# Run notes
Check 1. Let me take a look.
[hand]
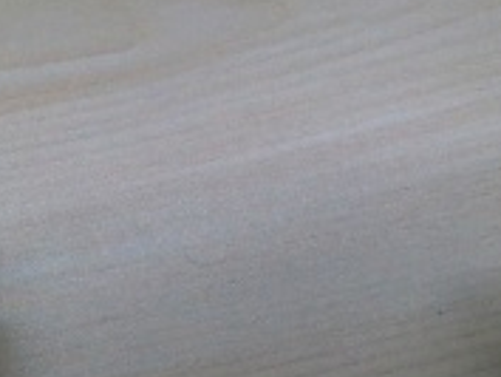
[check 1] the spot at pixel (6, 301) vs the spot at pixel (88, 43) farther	the spot at pixel (88, 43)
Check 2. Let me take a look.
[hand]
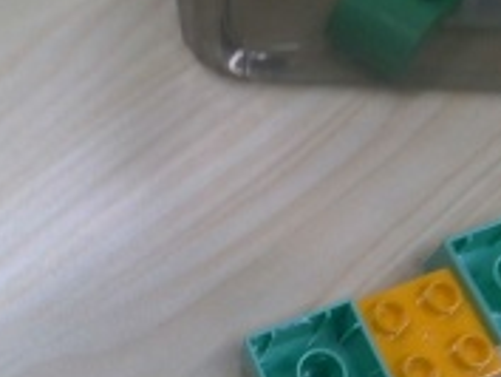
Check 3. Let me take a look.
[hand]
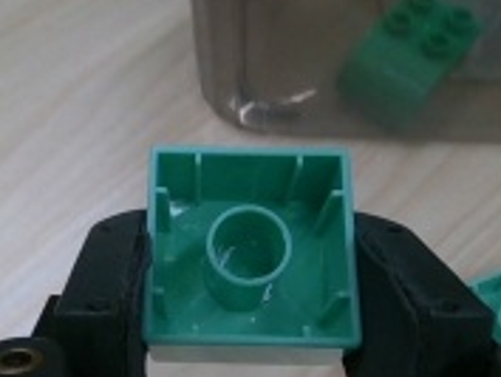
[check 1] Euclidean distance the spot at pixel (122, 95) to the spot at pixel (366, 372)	6.9 cm
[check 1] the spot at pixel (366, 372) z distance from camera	9.8 cm
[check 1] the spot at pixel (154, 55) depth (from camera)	12.7 cm
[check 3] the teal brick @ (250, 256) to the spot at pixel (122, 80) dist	15.4 cm
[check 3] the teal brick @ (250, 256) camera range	11.9 cm
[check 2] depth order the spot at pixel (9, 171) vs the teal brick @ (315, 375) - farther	the spot at pixel (9, 171)
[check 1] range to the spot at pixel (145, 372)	9.5 cm
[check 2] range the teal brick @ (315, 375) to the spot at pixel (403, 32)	12.3 cm
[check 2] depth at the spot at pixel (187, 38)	23.3 cm
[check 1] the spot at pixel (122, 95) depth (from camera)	12.1 cm
